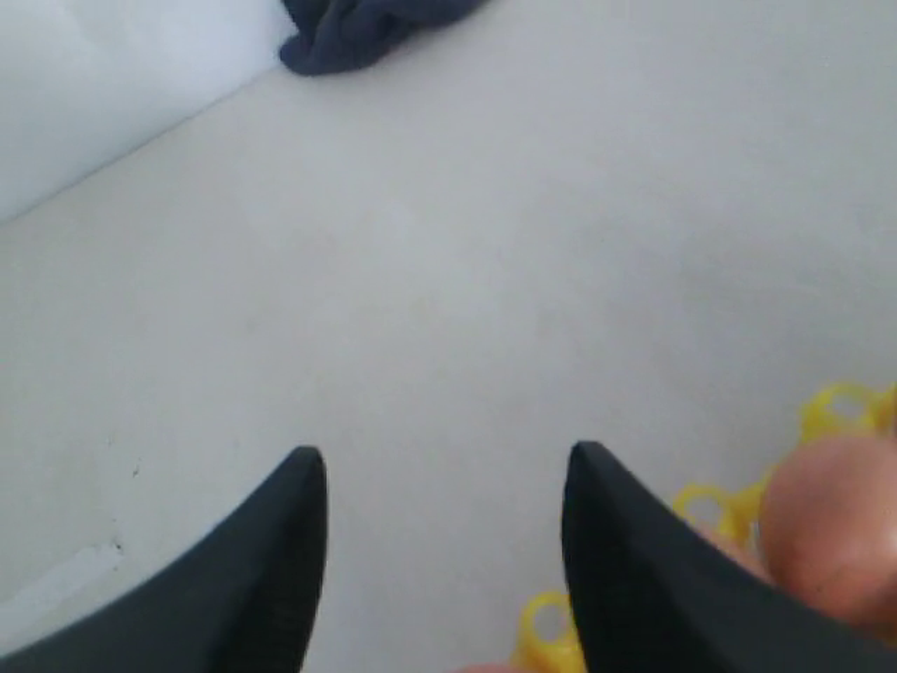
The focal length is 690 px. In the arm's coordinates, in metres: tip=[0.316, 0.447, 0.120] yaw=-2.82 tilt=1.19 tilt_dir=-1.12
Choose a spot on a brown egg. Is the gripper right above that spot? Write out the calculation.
Brown egg: pixel (830, 498)
Spot straight below the gripper: (528, 659)
Error right in the picture ≈ 0.075 m
Error up in the picture ≈ 0.019 m
Picture right, in the arm's axes = (cos(yaw), sin(yaw)) = (cos(-2.82), sin(-2.82)) = (-0.949, -0.316)
Picture up, in the arm's axes = (-sin(yaw), cos(yaw)) = (0.316, -0.949)
Move = error right × picture right + error up × picture up = 0.075 × (-0.949, -0.316) + 0.019 × (0.316, -0.949) = (-0.065, -0.042) m
Target = tip + move = (0.316, 0.447) + (-0.065, -0.042) = (0.251, 0.405) m
Length of the move = √((-0.065)² + (-0.042)²) = 0.077 m
Lined up (within 0.02 m)? 0.077 ≥ 0.02, so no
